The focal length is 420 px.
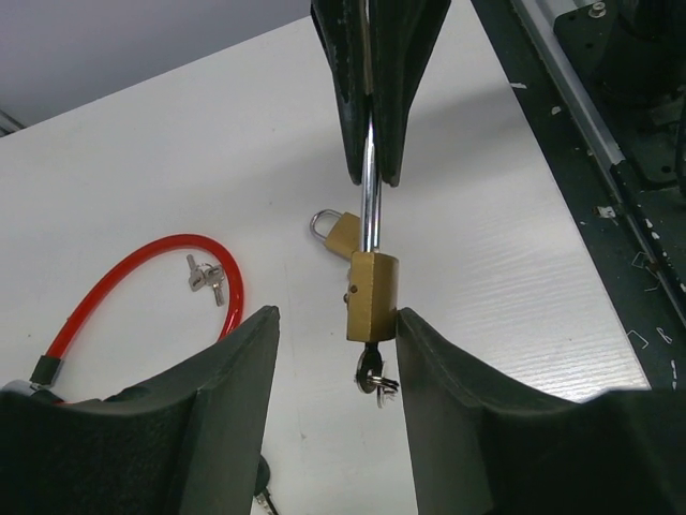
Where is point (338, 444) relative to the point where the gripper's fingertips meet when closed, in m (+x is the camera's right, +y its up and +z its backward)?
(-0.001, -0.113, -0.152)

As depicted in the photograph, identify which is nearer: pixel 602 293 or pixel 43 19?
pixel 602 293

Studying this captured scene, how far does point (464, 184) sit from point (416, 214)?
49mm

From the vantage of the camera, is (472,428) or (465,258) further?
(465,258)

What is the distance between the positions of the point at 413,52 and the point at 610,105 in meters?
0.288

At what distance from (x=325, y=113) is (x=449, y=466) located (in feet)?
1.352

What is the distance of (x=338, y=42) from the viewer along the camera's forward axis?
0.112 meters

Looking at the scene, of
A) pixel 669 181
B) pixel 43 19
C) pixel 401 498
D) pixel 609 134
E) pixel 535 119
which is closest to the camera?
pixel 401 498

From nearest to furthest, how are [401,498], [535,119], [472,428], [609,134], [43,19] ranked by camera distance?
[472,428]
[401,498]
[609,134]
[535,119]
[43,19]

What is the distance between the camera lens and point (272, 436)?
12.49 inches

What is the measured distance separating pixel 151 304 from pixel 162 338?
0.134ft

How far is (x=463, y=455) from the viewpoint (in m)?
0.071

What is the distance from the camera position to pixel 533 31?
0.415m

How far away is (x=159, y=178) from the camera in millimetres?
473

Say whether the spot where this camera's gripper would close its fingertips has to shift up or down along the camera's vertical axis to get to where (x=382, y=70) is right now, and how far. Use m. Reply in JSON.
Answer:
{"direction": "up", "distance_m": 0.071}

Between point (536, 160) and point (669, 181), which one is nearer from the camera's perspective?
point (669, 181)

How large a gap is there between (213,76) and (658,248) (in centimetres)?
50.3

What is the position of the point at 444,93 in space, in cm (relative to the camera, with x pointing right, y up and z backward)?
(9.6, 16.5, -40.4)

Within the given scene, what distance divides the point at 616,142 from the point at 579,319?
0.504 ft

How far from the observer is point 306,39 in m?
0.498

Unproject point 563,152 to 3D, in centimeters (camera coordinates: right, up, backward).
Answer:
(19.0, 9.6, -36.1)

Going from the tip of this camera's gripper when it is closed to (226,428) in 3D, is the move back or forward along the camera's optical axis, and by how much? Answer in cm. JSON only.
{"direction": "back", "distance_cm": 6.2}

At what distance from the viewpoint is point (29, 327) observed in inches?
17.23

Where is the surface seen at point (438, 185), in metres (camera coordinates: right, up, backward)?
(0.082, 0.068, -0.365)

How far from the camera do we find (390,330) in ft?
0.434

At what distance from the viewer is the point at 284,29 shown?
20.44 inches

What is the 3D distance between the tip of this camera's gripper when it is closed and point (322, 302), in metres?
0.203
